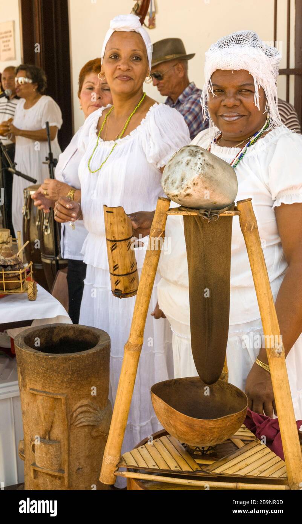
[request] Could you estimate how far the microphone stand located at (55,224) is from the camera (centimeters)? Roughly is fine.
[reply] 416 centimeters
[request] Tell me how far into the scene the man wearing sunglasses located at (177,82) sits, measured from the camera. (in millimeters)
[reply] 4153 millimeters
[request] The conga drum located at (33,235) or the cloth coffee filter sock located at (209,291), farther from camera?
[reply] the conga drum
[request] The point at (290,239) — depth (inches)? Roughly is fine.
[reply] 87 inches
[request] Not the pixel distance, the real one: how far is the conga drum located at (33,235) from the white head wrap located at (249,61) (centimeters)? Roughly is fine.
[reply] 233 centimeters
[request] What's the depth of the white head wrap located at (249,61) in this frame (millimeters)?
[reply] 2187 millimeters
